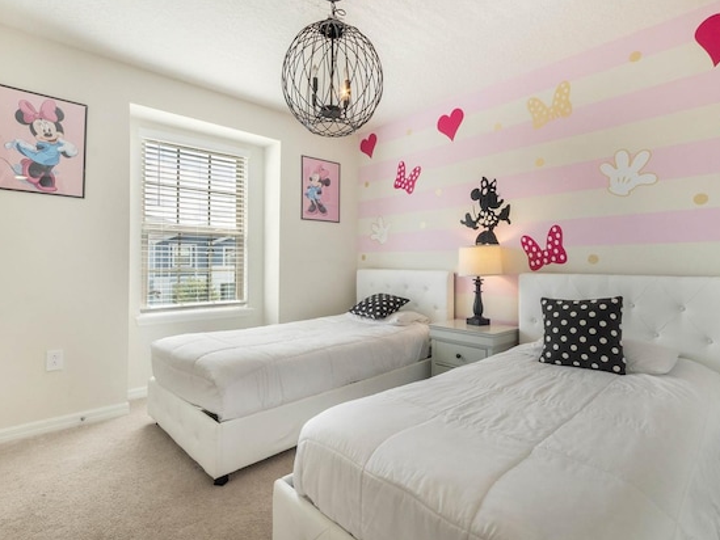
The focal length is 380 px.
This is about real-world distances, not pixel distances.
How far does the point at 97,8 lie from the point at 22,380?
2.28m

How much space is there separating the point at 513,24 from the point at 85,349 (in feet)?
11.4

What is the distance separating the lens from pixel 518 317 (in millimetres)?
2828

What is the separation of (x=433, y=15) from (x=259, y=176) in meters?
2.22

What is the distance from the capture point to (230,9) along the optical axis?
214cm

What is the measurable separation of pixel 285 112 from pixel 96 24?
5.17 feet

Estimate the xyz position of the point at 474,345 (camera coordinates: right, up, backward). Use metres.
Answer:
(0.79, -0.52, -2.65)

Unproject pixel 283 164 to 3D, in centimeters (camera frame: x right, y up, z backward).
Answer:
(-72, 101, -364)

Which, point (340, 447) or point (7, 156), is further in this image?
point (7, 156)

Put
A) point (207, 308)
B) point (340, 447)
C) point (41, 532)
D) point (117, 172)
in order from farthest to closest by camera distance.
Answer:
point (207, 308), point (117, 172), point (41, 532), point (340, 447)

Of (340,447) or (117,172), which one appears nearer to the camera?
(340,447)

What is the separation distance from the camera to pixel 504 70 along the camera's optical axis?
9.21ft

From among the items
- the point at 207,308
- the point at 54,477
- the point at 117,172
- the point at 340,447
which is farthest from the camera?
the point at 207,308

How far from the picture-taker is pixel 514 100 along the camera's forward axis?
2.89 metres

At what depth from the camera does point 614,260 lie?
2.41 metres

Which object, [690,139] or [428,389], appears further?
[690,139]

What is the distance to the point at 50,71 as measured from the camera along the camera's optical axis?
2467 mm

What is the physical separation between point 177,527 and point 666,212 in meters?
2.97

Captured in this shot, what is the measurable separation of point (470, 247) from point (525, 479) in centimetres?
217

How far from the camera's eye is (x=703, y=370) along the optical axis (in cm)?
188

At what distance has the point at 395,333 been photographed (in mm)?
2840

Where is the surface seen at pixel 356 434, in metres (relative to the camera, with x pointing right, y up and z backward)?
(-0.01, -0.52, -1.21)

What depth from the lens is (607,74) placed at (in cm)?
244
